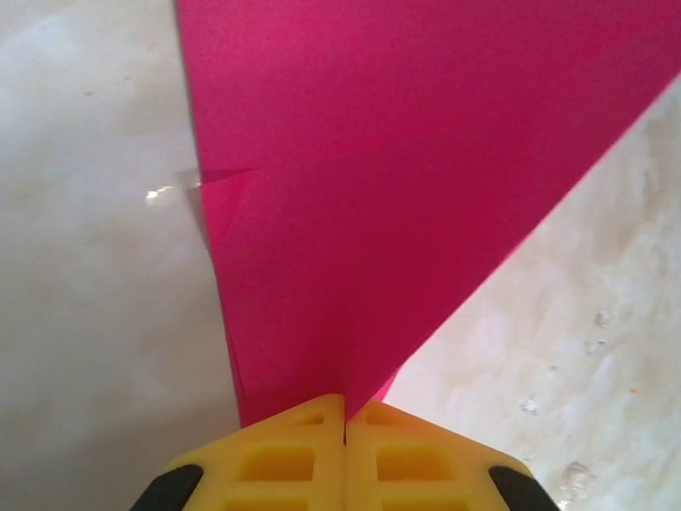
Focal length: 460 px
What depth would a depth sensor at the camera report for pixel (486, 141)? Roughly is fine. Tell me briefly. Depth: 13 cm.
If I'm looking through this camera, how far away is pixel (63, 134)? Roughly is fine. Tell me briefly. 8 cm or so.
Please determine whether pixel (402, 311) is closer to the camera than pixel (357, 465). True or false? False.
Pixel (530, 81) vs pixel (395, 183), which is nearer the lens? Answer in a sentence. I'd say pixel (395, 183).
